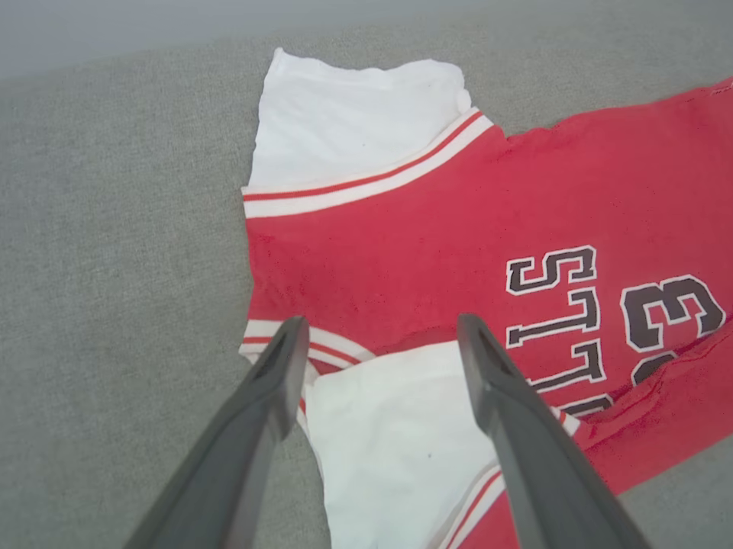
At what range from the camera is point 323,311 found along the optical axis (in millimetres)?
222

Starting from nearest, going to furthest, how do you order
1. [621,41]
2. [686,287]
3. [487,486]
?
[487,486]
[686,287]
[621,41]

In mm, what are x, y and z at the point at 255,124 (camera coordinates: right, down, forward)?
(-76, -103, 257)

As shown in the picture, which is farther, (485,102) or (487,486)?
(485,102)

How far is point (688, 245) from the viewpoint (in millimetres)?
264

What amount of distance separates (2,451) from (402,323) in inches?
8.61

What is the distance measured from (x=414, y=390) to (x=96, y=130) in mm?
261

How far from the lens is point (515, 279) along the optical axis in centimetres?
23.9

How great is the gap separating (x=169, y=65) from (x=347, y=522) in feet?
1.048

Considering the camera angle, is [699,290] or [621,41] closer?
[699,290]

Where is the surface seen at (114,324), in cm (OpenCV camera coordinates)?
(-13.9, 2.7, 21.3)

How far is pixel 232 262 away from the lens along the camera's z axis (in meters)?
0.227

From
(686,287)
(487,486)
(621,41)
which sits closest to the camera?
(487,486)

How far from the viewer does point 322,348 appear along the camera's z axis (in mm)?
217

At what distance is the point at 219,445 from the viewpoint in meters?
0.069

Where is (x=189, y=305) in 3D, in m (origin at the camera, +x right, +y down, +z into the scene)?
(-0.100, 0.017, 0.218)

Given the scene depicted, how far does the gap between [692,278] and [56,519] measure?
41.7 cm

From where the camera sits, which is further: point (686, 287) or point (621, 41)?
point (621, 41)

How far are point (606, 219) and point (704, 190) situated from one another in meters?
0.105

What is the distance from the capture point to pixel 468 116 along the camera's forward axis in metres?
0.268

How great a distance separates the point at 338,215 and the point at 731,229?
0.310 meters

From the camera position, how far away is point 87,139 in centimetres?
24.6

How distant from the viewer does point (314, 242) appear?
0.233m
